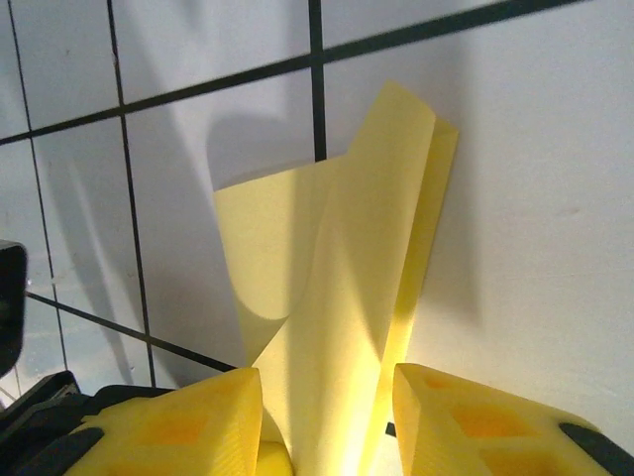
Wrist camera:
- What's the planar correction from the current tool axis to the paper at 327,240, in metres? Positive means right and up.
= 0.001, 0.029
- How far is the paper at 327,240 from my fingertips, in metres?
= 0.035
